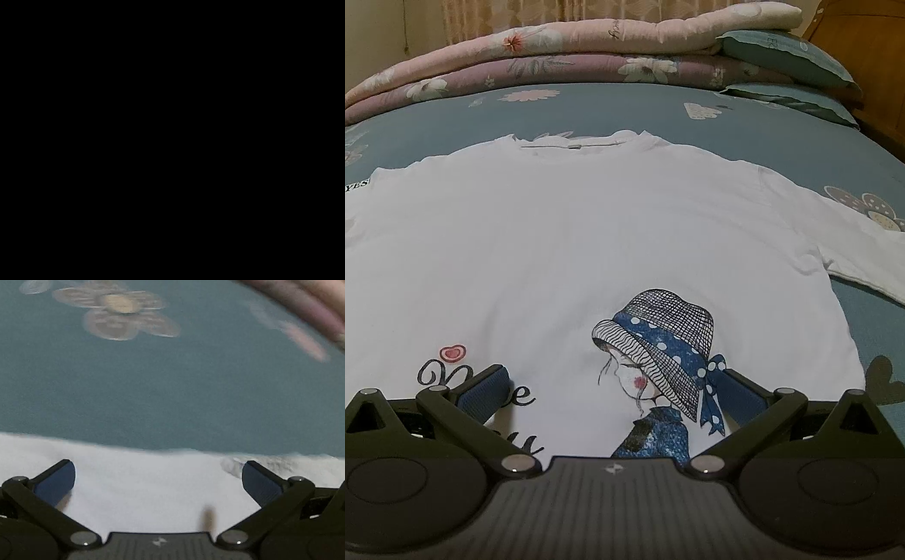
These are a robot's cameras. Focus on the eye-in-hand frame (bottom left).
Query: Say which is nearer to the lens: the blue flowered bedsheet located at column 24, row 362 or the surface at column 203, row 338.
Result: the blue flowered bedsheet located at column 24, row 362
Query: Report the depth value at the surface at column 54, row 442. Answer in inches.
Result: 5.9 in
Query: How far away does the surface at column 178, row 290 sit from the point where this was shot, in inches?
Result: 14.6 in
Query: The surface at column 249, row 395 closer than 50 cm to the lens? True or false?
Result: true
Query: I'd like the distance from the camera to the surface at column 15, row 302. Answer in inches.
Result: 8.4 in
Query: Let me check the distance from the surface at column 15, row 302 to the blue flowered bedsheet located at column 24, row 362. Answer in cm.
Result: 9.5 cm
